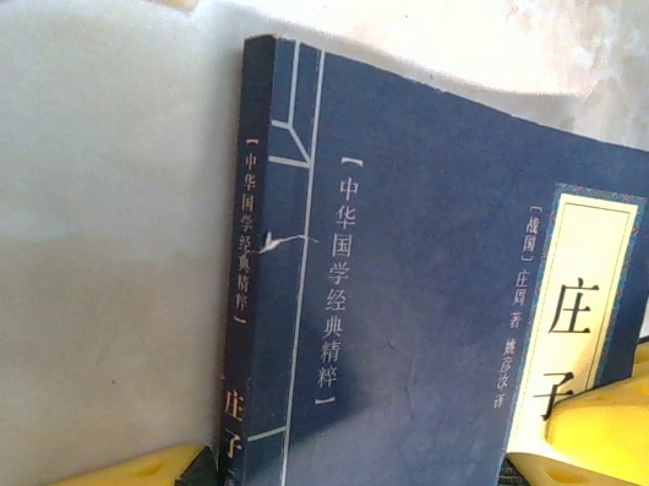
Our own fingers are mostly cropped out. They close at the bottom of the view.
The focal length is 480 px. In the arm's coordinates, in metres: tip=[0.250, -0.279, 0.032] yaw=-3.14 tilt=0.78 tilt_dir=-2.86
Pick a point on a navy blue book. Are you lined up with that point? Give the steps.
Navy blue book: pixel (446, 256)
Spot straight below the gripper: (331, 458)
Offset right in the image ≈ 0.029 m
Offset up in the image ≈ 0.039 m
Image right, in the arm's axes = (cos(yaw), sin(yaw)) = (cos(-3.14), sin(-3.14)) = (-1.000, -0.002)
Image up, in the arm's axes = (-sin(yaw), cos(yaw)) = (0.002, -1.000)
Move = offset right × image right + offset up × image up = 0.029 × (-1.000, -0.002) + 0.039 × (0.002, -1.000) = (-0.029, -0.039) m
Target = tip + move = (0.250, -0.279) + (-0.029, -0.039) = (0.221, -0.318) m
Distance to move = √((-0.029)² + (-0.039)²) = 0.049 m
Lined up (within 0.02 m)? 0.049 ≥ 0.02, so no
